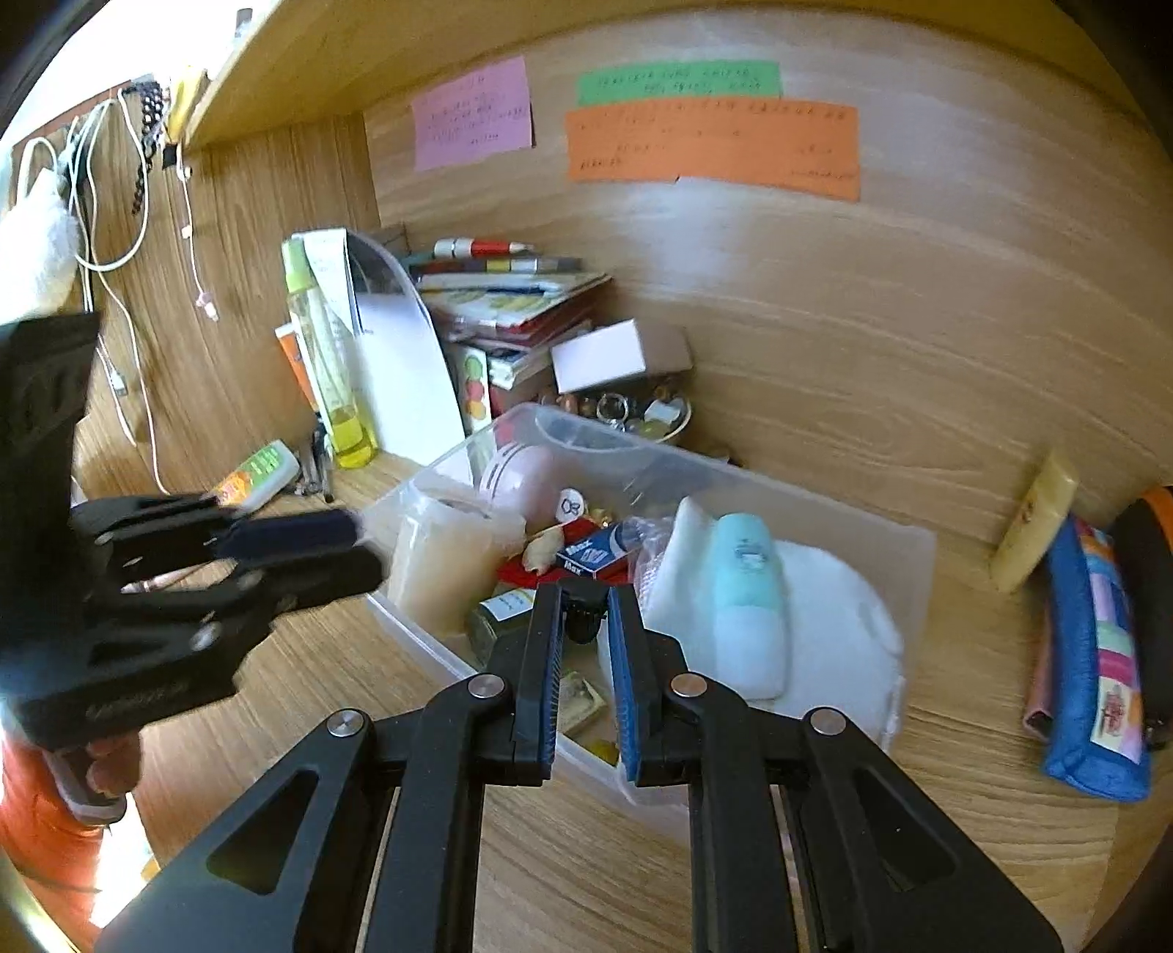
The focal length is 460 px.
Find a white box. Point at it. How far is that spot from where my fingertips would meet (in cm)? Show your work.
Where the fingertips would meet: pixel (583, 613), depth ≈ 12.9 cm
White box: pixel (633, 349), depth ≈ 26.9 cm
Ahead = object depth - fingertip depth = 26.9 - 12.9 = 14.0 cm
Right of the fingertips ≈ 3.2 cm
Down from the fingertips ≈ -12.2 cm
Straight-line distance = √(ahead² + right² + down²) = √(14.0² + 3.2² + (-12.2)²) = 18.8 cm
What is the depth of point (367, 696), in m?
0.213
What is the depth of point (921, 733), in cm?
15.8
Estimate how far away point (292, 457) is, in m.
0.372
